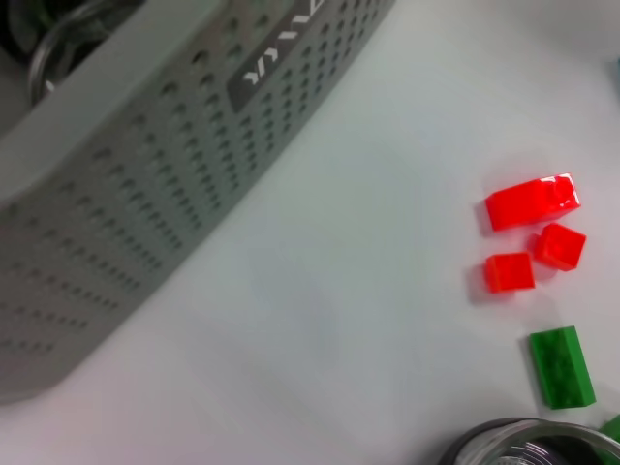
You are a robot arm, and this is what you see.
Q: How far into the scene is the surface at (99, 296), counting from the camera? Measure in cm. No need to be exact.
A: 19
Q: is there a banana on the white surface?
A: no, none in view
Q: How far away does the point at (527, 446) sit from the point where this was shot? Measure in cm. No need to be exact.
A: 22
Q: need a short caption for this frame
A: Small colored blocks scattered on a white surface next to a grey plastic basket.
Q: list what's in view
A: A grey perforated plastic bin, red blocks, green blocks and a shiny round metal-rimmed object on a white surface.
